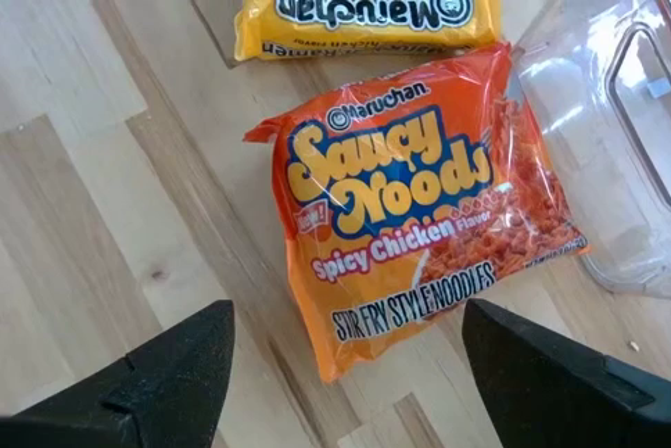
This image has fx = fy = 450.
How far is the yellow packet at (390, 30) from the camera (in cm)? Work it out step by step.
True size: about 12.5 cm
Edge pixels: (237, 30), (499, 30)
Size in the image = 499 - 237 = 262 px
Depth = focal length * true size / size in the image = 450 * 12.5 / 262 = 21.5 cm
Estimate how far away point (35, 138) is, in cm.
21.2
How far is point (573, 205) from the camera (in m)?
0.240
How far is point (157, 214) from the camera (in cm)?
21.4
